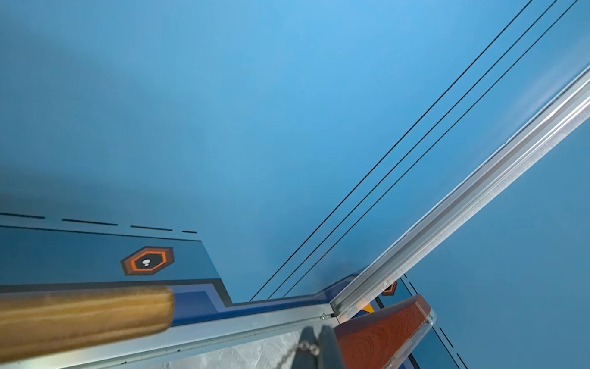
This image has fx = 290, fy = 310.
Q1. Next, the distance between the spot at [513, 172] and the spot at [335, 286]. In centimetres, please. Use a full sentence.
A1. Going straight from the spot at [513, 172] to the spot at [335, 286] covers 39 centimetres.

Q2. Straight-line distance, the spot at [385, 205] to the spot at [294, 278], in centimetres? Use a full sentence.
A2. Taking depth into account, the spot at [385, 205] and the spot at [294, 278] are 18 centimetres apart.

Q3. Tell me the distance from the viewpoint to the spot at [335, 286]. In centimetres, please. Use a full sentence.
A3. The spot at [335, 286] is at a depth of 60 centimetres.

